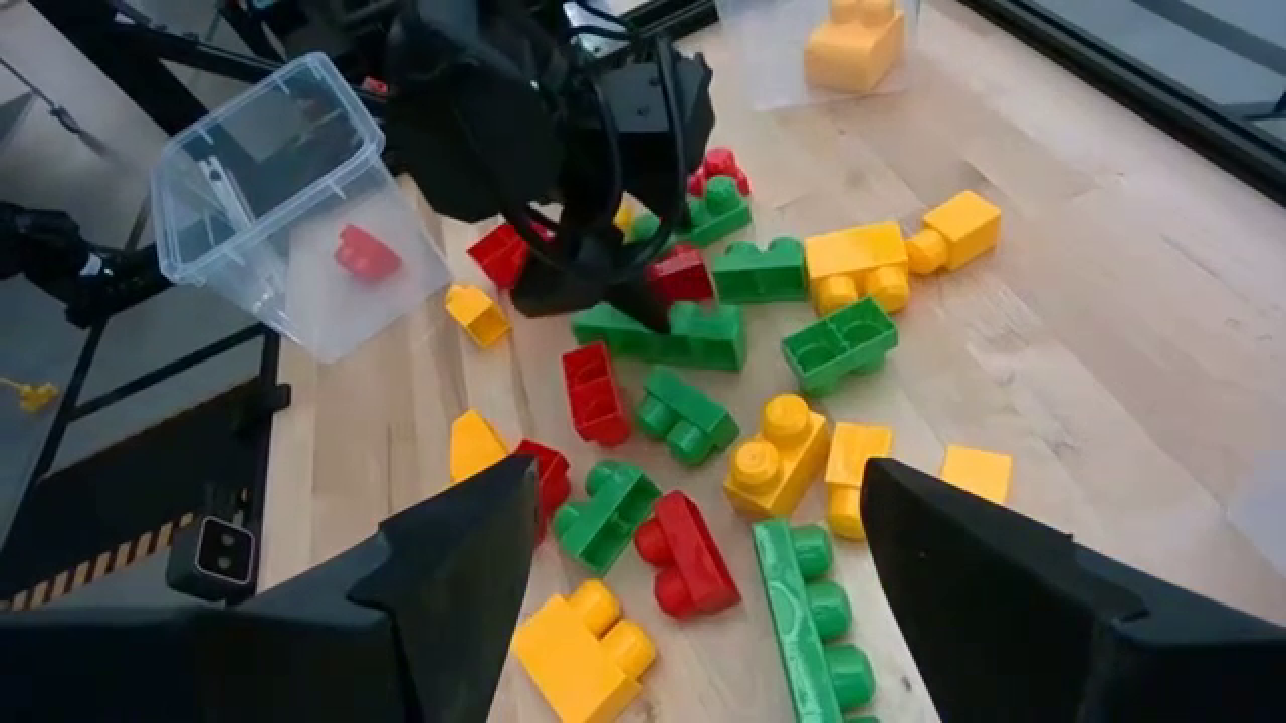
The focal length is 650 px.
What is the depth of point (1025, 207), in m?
0.447
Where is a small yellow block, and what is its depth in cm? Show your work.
Pixel: (475, 312)
Edges: (452, 286), (499, 338)
Apparent size = sqrt((499 - 452)^2 + (338 - 286)^2) = 70 px
Real size ≈ 6.0 cm
Distance from the camera = focal length * real size / apparent size = 650 * 6.0 / 70 = 55.7 cm
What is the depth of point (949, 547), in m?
0.081
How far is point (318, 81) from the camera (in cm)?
62.2
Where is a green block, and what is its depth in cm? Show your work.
Pixel: (828, 669)
Edges: (773, 629), (851, 609)
Apparent size = sqrt((851 - 773)^2 + (629 - 609)^2) = 81 px
Real size ≈ 4.1 cm
Distance from the camera = focal length * real size / apparent size = 650 * 4.1 / 81 = 32.9 cm
